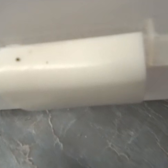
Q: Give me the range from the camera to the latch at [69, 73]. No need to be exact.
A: 7 centimetres
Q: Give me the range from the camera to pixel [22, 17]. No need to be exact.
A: 7 centimetres
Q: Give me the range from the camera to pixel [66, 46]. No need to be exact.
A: 7 centimetres
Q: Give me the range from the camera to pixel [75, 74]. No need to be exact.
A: 7 centimetres
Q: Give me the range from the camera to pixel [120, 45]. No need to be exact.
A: 7 centimetres
